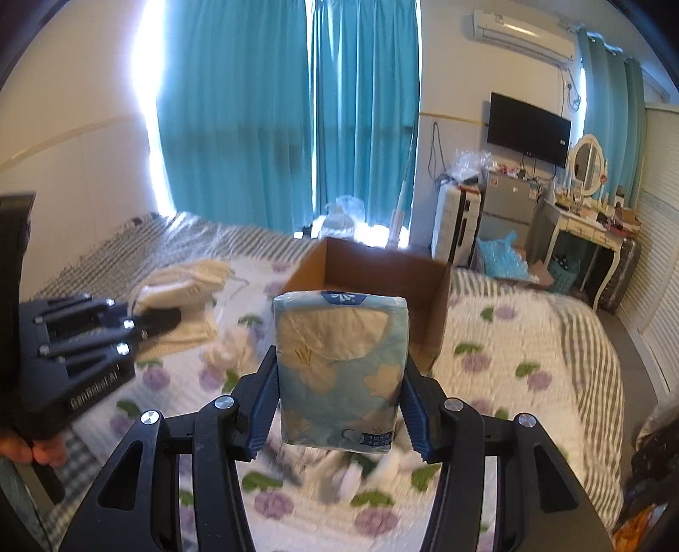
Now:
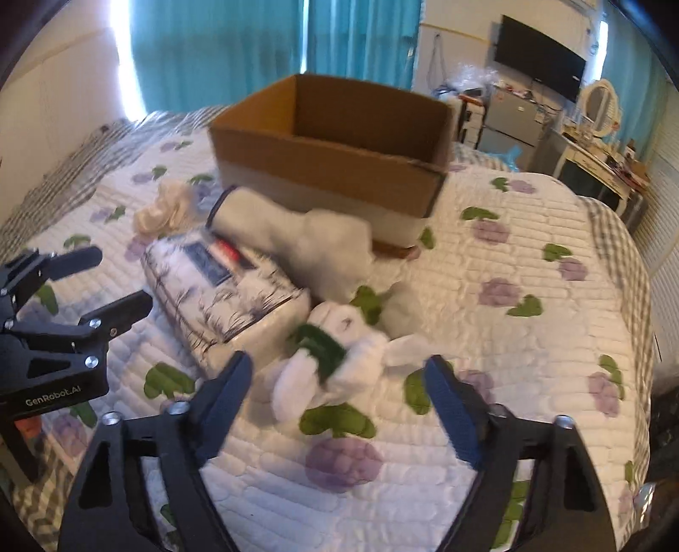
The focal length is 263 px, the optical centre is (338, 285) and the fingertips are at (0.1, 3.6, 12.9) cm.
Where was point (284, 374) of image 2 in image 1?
[345, 476]
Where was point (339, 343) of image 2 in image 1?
[373, 457]
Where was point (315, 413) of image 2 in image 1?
[360, 496]
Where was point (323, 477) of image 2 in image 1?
[364, 530]
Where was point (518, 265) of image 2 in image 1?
[495, 385]
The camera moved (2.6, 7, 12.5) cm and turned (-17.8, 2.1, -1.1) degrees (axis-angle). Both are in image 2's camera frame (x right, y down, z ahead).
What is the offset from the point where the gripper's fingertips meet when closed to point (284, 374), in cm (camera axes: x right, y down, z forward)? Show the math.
Match in image 1: (345, 476)
Lens distortion: too large to triangulate
Depth ≈ 13.8 cm
Right of the camera ≈ -3.0 cm
Down from the camera ≈ 4.9 cm
Offset = (right, down, depth) - fingertips = (-3.0, 4.9, 13.8) - (0.1, 3.6, 12.9) = (-3.1, 1.3, 0.9) cm
Between the fingers? maybe
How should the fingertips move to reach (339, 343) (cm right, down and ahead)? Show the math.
Match in image 1: (373, 457)
Lens distortion: too large to triangulate
Depth ≈ 16.1 cm
Right of the camera = (x - centre x) · depth / focal length = (339 - 338) · 16.1 / 263 = 0.1 cm
Down from the camera = (y - centre y) · depth / focal length = (343 - 285) · 16.1 / 263 = 3.6 cm
Offset = (right, down, depth) - fingertips = (0.1, 3.6, 16.1) - (0.1, 3.6, 12.9) = (0.0, 0.0, 3.2) cm
Between the fingers? no
